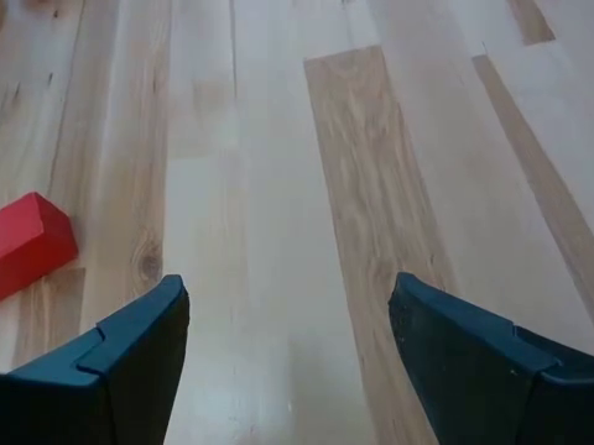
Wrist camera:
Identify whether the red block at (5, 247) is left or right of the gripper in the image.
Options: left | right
left
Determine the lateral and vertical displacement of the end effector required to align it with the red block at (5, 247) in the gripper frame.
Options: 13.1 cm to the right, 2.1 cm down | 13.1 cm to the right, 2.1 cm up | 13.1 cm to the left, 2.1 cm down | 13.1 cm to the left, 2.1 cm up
13.1 cm to the left, 2.1 cm down
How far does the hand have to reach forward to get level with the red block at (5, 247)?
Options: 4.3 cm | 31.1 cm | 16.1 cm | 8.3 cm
8.3 cm
